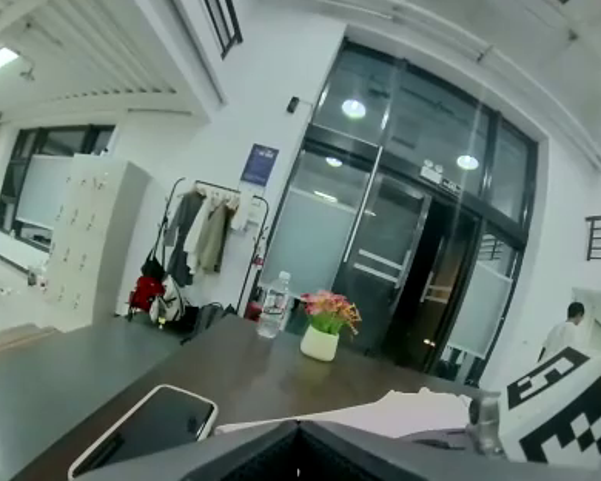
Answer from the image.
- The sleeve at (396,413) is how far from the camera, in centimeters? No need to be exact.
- Around 36 centimeters.
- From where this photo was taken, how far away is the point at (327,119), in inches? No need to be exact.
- Its depth is about 122 inches.
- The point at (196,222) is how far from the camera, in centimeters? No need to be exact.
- It's 201 centimeters away.
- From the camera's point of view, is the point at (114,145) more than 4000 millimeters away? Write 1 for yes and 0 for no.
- 0
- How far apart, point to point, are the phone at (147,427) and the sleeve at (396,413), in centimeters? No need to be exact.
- About 45 centimeters apart.
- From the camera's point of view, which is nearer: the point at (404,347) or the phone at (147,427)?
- the phone at (147,427)
